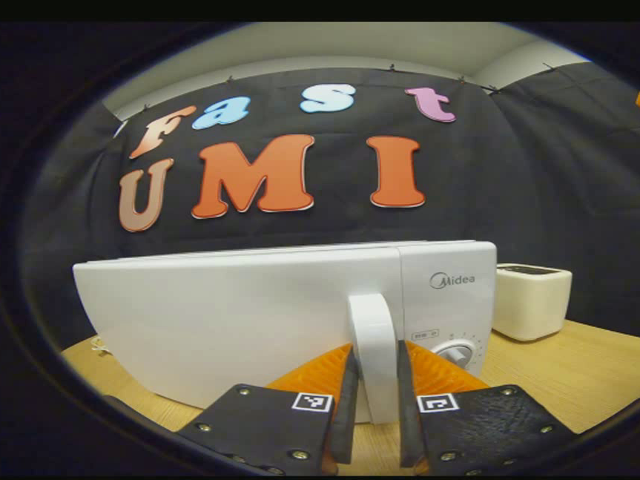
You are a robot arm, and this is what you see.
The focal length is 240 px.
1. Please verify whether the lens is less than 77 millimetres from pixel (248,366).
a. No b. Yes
a
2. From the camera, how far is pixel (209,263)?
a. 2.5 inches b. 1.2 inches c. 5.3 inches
c
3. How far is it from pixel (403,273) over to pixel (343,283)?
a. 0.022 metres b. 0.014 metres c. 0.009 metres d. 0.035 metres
d
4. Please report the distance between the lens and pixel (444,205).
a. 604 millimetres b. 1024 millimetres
a
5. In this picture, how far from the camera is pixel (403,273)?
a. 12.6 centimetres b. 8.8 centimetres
a
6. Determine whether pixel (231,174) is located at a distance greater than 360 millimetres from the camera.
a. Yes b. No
a
